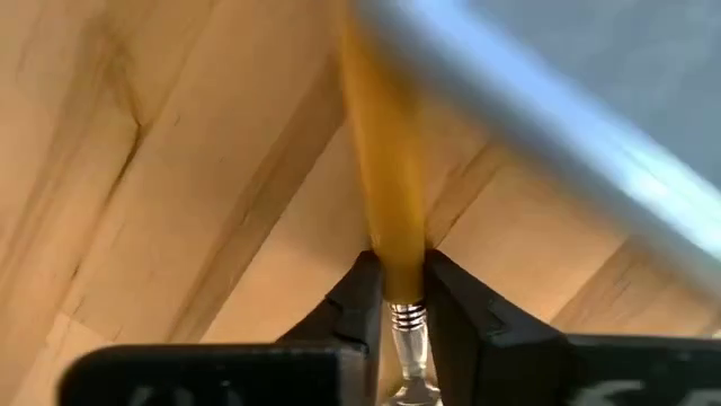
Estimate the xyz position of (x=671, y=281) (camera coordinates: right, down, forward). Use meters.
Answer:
(0.089, 0.023, 0.105)

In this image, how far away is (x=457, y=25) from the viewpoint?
0.279ft

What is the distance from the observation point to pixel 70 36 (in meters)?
0.098

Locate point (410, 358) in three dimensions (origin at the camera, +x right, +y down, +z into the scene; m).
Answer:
(0.013, 0.046, 0.108)

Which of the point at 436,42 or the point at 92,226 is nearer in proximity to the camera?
the point at 436,42

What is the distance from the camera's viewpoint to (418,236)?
0.096 meters

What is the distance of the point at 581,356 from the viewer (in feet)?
0.122

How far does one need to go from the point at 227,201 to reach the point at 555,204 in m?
0.095

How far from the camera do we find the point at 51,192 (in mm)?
111

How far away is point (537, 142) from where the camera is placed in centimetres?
9.4

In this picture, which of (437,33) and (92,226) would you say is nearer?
(437,33)

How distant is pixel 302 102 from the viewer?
0.327 ft

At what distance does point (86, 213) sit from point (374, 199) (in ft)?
0.298

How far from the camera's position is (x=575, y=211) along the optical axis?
0.333 ft

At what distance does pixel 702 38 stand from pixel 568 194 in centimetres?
4.8

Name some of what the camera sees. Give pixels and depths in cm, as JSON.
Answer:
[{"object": "spoon", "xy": [386, 214], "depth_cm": 9.4}]
